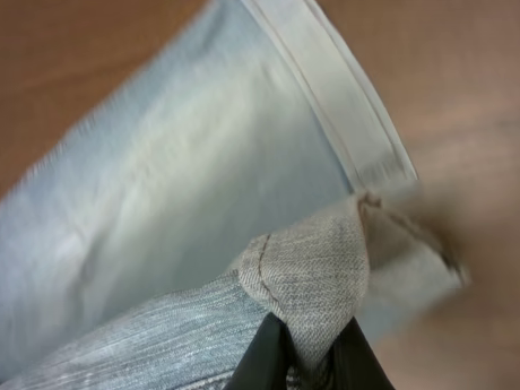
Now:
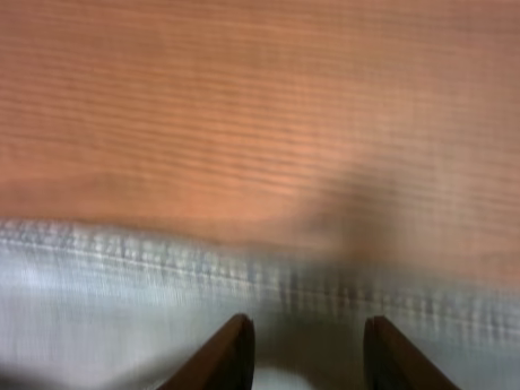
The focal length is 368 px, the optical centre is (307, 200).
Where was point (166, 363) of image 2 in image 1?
[187, 249]
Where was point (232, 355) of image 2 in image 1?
on the gripper
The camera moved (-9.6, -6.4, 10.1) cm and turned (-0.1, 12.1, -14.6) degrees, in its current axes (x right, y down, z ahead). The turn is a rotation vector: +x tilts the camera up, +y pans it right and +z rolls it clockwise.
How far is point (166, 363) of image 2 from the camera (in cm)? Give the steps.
Match in image 1: (187, 249)
Lens distortion: small
Without the rotation = (187, 249) rotated by (0.1, -12.1, 14.6) degrees = (84, 208)
Shift in y = 208 - 363 = -155 px
Pixels from centre = 208 - 200 = 8 px
Depth = (focal length * move down - pixels from centre * move ahead) / shift = (368 * (-6.4) - 8 * 10.1) / (-155) = (-2355.2 - 80.8) / (-155) = -2436 / (-155) = 15.7 cm
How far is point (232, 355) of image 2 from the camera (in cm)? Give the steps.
Match in image 1: it moves with the camera, so can't triangulate
Estimated depth: about 7.4 cm
